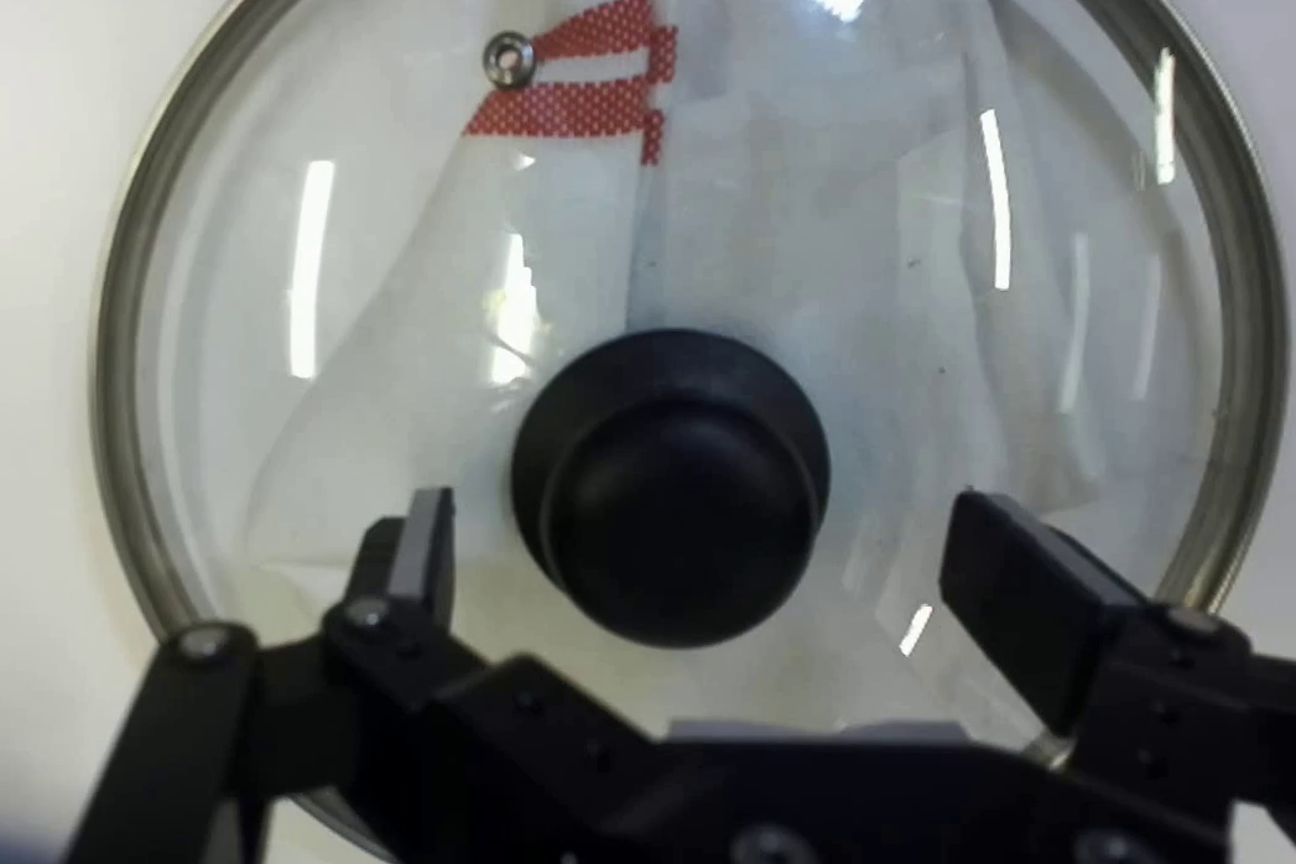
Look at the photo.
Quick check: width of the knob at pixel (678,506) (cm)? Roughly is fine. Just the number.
7
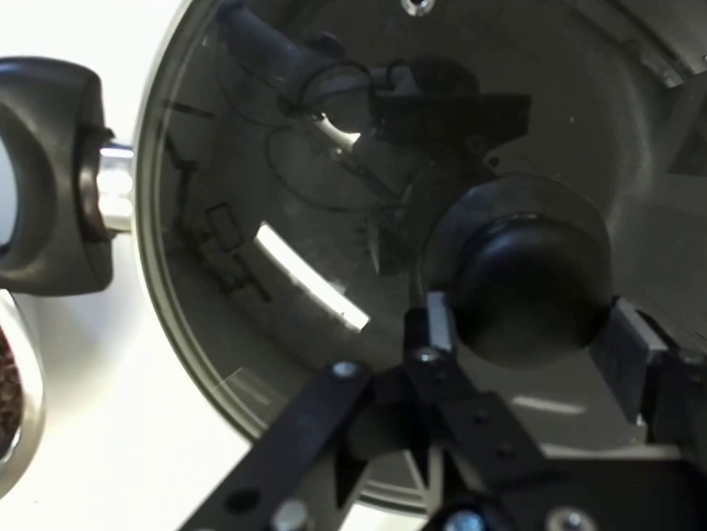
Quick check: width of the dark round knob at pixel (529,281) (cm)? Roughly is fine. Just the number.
5
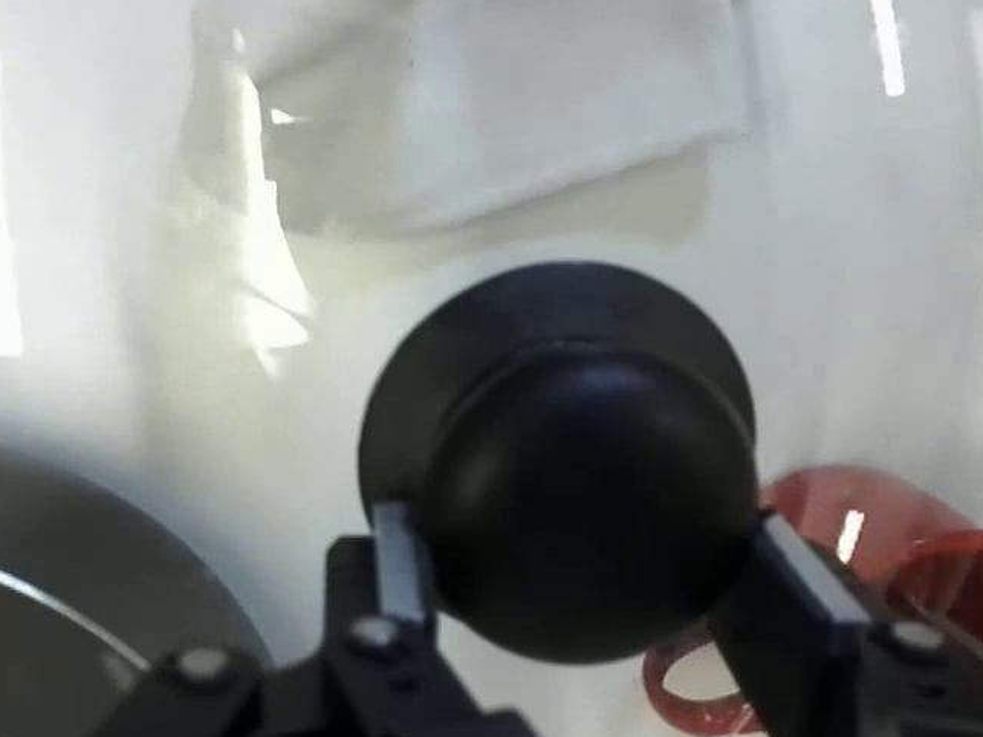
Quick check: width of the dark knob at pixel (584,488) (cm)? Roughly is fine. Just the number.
5
